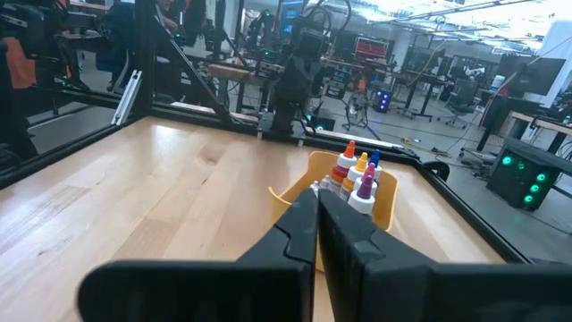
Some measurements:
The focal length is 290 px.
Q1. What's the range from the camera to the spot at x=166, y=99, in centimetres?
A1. 78.9 cm

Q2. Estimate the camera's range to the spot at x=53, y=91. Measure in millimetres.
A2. 735 mm

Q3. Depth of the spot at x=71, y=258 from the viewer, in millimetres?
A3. 290 mm

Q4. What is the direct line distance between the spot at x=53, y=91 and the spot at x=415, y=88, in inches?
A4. 175.2 in

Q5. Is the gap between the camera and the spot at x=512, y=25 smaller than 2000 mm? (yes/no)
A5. no

